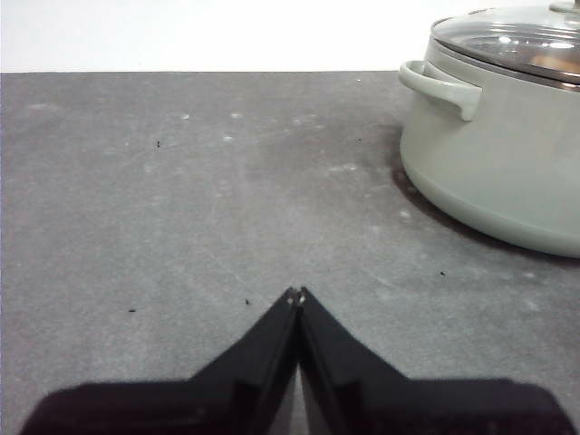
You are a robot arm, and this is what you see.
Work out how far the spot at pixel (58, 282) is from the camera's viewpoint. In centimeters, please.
27.8

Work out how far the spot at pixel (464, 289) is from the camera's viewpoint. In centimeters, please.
29.4

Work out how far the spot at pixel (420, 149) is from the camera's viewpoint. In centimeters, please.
35.4

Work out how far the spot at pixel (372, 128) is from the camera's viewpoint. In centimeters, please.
52.6

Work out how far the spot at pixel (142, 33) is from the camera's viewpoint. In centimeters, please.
64.4

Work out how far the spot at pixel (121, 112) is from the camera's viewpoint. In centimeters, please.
52.0

